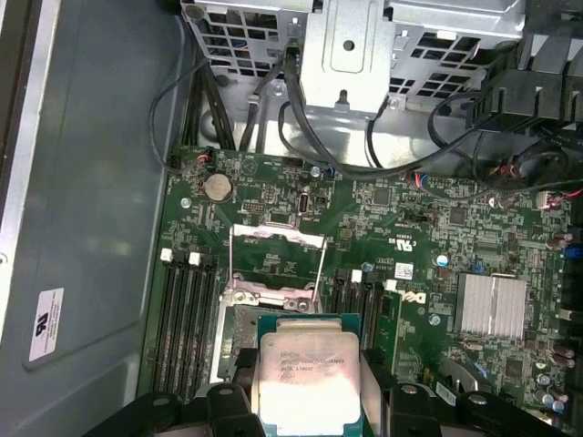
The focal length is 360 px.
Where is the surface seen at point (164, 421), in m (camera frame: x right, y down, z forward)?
(-0.033, 0.053, 0.096)

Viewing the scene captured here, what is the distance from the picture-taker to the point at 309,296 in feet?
0.846

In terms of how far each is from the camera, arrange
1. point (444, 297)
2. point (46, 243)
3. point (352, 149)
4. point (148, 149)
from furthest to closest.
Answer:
point (352, 149) → point (444, 297) → point (148, 149) → point (46, 243)

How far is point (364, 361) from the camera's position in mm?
143

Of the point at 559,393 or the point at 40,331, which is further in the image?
the point at 559,393

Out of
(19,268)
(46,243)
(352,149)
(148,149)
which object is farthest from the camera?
(352,149)

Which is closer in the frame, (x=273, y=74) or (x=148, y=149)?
(x=148, y=149)

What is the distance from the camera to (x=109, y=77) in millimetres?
183

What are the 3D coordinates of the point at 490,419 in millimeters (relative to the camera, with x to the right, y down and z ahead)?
(54, 53, 96)

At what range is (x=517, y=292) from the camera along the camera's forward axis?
256 millimetres

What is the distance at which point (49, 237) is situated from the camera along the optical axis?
0.154 meters

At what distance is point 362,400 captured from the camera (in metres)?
0.150

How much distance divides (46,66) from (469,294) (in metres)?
0.271

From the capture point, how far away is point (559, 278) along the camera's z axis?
0.264 meters

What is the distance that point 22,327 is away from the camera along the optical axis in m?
0.145

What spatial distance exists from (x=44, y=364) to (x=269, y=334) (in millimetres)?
104

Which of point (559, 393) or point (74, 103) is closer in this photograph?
point (74, 103)

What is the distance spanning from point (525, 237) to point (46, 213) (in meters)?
0.301

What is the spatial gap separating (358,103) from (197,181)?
0.455 ft

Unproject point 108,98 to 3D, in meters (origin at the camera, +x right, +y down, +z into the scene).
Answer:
(-0.093, -0.064, 0.185)

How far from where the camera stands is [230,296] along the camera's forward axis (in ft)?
0.865

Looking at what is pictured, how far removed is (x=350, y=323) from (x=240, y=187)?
147mm

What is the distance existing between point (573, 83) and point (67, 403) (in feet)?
1.064
